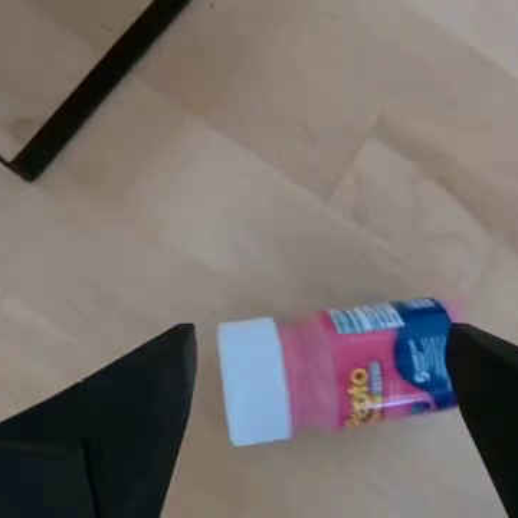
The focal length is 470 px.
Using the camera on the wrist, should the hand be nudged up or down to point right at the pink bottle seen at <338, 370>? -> Down.
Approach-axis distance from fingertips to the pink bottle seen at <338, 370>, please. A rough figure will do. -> 2 cm.
